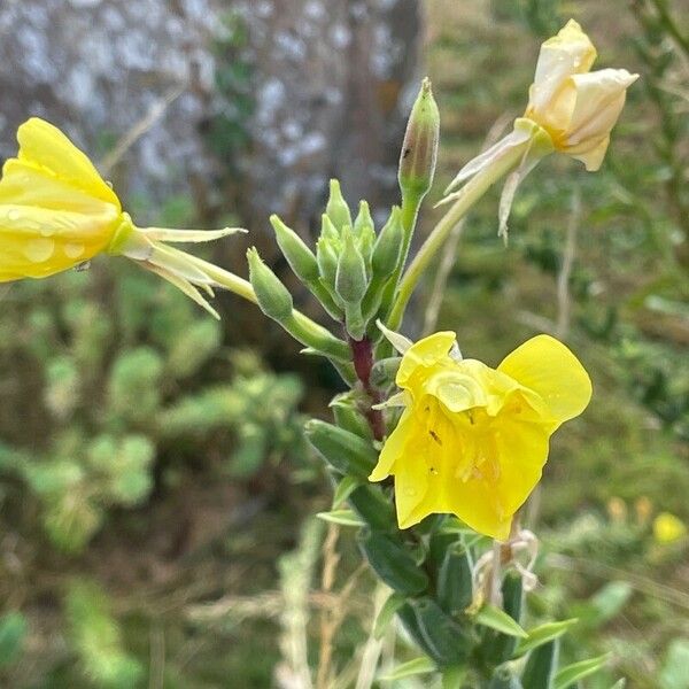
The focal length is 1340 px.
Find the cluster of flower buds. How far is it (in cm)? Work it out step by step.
Location: (337, 264)
Opposite edges: (257, 296), (403, 235)
Apparent size = √((403 - 257)² + (296 - 235)²) = 158 px
Actual size ≈ 2.8 cm
Depth = focal length · actual size / apparent size = 1340 · 2.8 / 158 = 23.7 cm
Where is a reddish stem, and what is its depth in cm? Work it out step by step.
Location: (365, 380)
Opposite edges: (358, 340), (379, 439)
Apparent size = √((379 - 358)² + (439 - 340)²) = 101 px
Actual size ≈ 1.8 cm
Depth = focal length · actual size / apparent size = 1340 · 1.8 / 101 = 23.9 cm
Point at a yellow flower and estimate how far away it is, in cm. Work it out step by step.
Location: (478, 428)
Opposite edges: (397, 504), (565, 348)
Apparent size = √((565 - 397)² + (504 - 348)²) = 229 px
Actual size ≈ 3.8 cm
Depth = focal length · actual size / apparent size = 1340 · 3.8 / 229 = 22.2 cm
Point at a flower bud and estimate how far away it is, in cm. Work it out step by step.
Location: (420, 145)
Opposite edges: (413, 194), (428, 80)
Apparent size = √((428 - 413)² + (194 - 80)²) = 115 px
Actual size ≈ 2.1 cm
Depth = focal length · actual size / apparent size = 1340 · 2.1 / 115 = 24.5 cm
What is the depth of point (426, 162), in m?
0.241
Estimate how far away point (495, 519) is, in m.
0.220
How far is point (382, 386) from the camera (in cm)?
23.8
